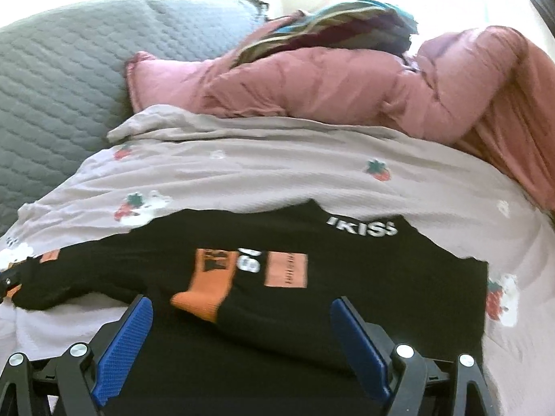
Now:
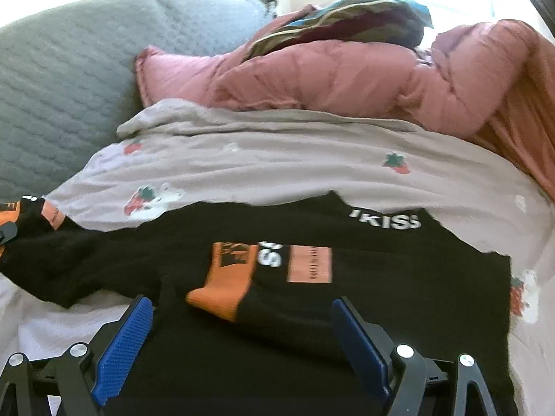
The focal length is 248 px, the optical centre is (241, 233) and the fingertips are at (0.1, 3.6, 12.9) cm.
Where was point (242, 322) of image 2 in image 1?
[223, 324]
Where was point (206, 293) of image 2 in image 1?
[189, 296]
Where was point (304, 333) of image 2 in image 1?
[278, 335]
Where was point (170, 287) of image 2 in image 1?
[156, 291]
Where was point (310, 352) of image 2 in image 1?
[284, 353]
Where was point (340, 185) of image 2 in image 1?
[320, 193]
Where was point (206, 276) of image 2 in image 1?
[190, 281]
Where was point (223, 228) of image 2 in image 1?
[206, 234]
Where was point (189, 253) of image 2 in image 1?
[173, 259]
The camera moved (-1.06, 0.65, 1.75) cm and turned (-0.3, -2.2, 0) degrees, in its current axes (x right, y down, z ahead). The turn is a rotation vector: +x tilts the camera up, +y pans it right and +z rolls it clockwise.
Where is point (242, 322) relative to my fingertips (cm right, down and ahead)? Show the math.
In image 1: (223, 324)
Lens distortion: too large to triangulate
Estimated depth ≈ 19.5 cm
Right of the camera ≈ 0.1 cm
Down from the camera ≈ 7.3 cm
From the fingertips = (right, down, depth) − fingertips = (0.1, 7.3, 19.5) − (0.1, 3.6, 12.9) = (0.0, 3.7, 6.6) cm
Would the fingertips close on that exact spot? no
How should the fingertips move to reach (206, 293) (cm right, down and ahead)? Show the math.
In image 1: (189, 296)
Lens distortion: small
With the camera's turn undone = (189, 296) rotated by (0.3, 2.2, 0) degrees = (199, 294)
Disparity in x = 199 − 206 = -7 px, too small to triangulate
Estimated depth ≈ 21.7 cm
Right of the camera ≈ -3.2 cm
Down from the camera ≈ 5.4 cm
From the fingertips = (right, down, depth) − fingertips = (-3.2, 5.4, 21.7) − (0.1, 3.6, 12.9) = (-3.3, 1.8, 8.8) cm
Would the fingertips close on that exact spot? no
